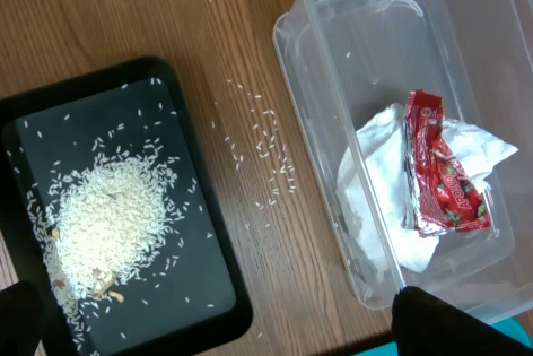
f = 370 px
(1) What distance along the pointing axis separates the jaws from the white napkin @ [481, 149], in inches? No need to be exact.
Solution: Approximately 10 inches
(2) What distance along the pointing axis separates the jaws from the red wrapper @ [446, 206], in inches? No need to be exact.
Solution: Approximately 8 inches
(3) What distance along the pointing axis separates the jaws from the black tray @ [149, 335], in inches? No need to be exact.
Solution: Approximately 7 inches
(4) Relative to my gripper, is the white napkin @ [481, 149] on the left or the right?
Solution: Right
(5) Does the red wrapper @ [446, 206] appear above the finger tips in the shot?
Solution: Yes
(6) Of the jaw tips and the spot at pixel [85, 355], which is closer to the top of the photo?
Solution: The jaw tips
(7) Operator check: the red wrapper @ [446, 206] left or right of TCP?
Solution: Right
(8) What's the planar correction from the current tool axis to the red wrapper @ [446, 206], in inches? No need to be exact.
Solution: 8 inches right, then 4 inches down
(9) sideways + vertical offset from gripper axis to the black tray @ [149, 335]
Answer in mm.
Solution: 71 millimetres left, then 235 millimetres down
